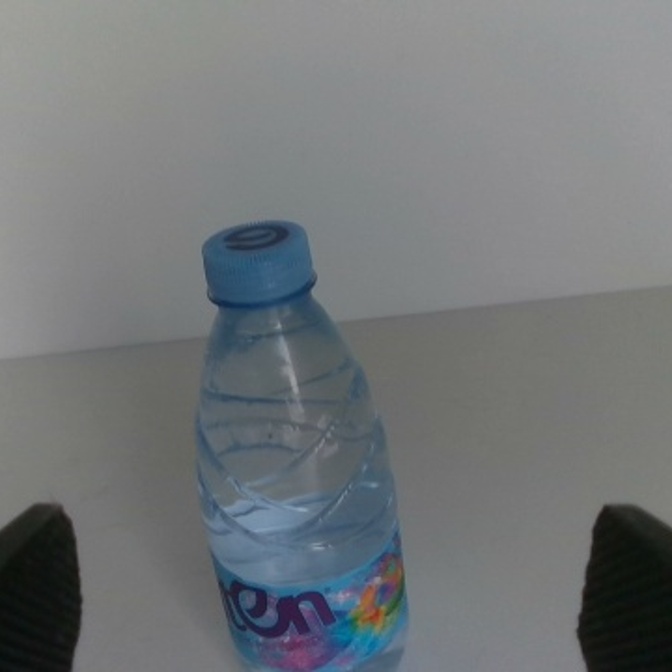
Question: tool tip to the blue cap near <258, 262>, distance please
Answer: 13.1cm

